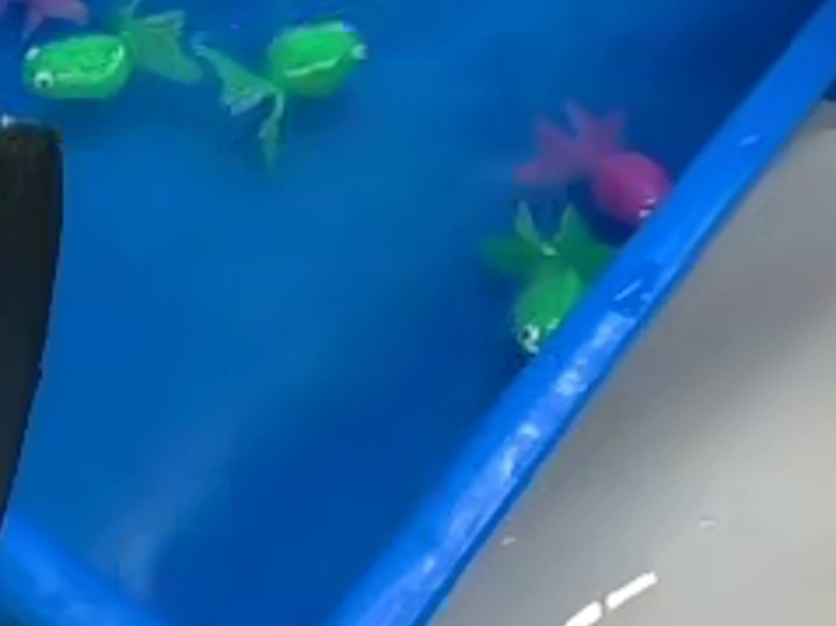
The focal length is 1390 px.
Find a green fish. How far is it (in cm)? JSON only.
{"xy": [309, 61], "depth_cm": 31.6}
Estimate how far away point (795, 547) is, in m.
0.284
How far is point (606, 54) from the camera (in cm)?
34.8
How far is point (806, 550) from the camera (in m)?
0.284
